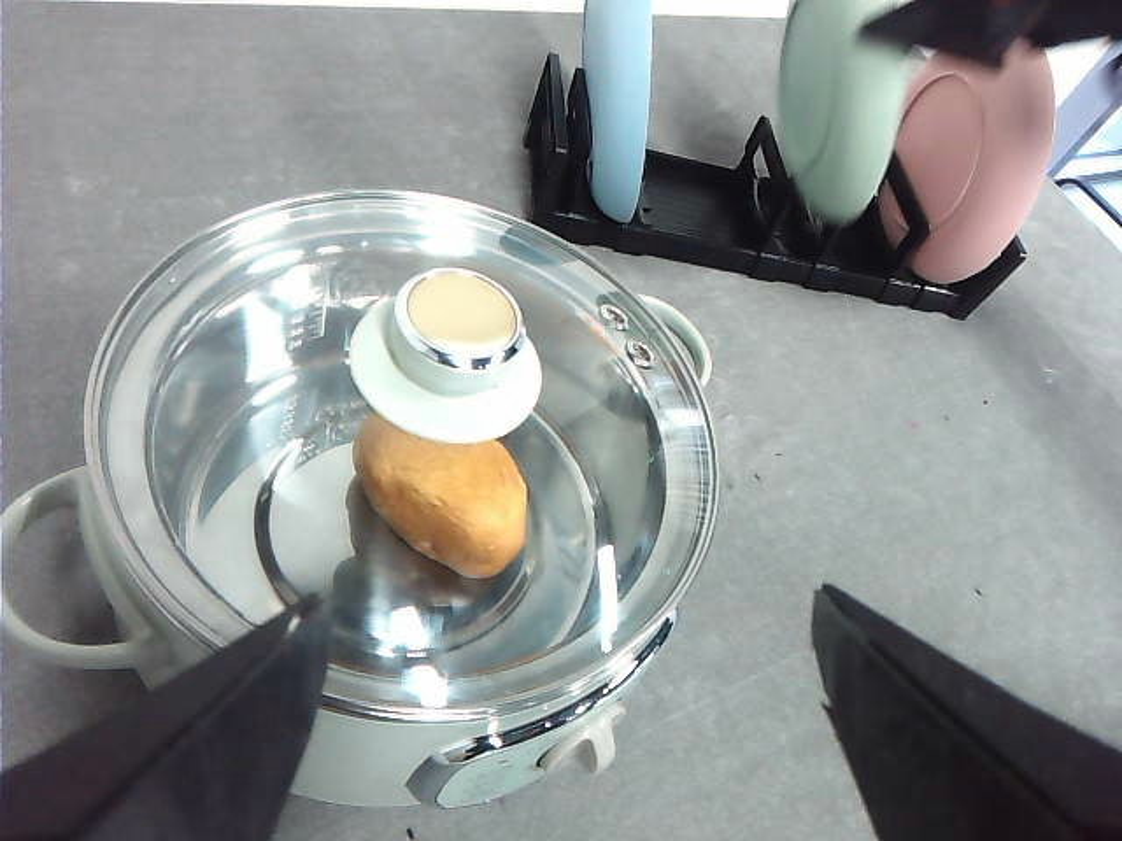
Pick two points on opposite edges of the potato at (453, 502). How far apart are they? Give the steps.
True size ≈ 7.5 cm
Opposite edges: (363, 484), (526, 518)
Apparent size = √((526 - 363)² + (518 - 484)²) = 167 px
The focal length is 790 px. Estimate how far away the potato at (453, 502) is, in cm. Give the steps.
Depth = focal length · true size / apparent size = 790 · 7.5 / 167 = 35.5 cm
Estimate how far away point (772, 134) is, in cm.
66.3
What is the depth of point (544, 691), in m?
0.276
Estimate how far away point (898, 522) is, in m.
0.558
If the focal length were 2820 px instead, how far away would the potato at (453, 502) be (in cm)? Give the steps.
Depth = focal length · true size / apparent size = 2820 · 7.5 / 167 = 126.6 cm
